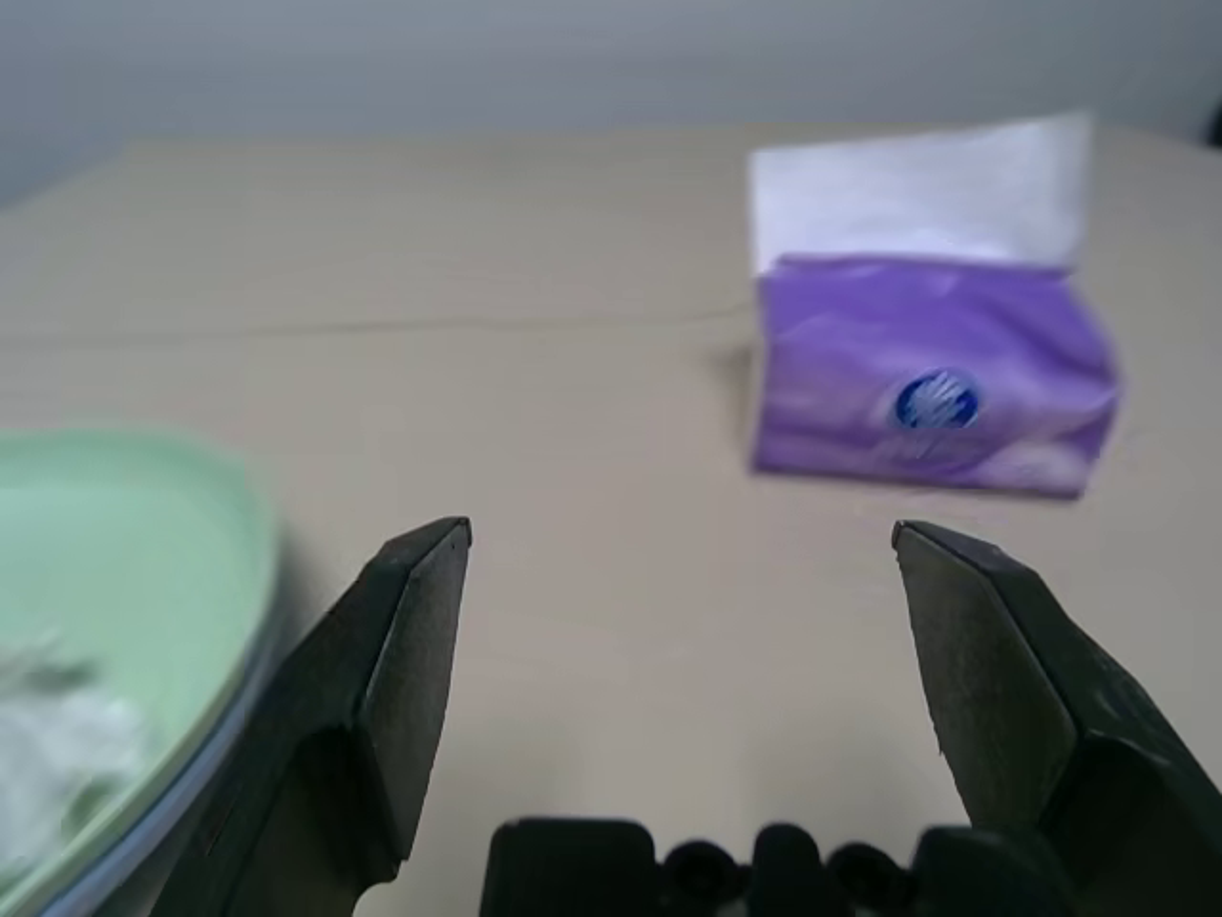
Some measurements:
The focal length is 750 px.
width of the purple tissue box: 3.2 inches
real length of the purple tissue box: 4.6 inches
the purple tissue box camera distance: 9.8 inches
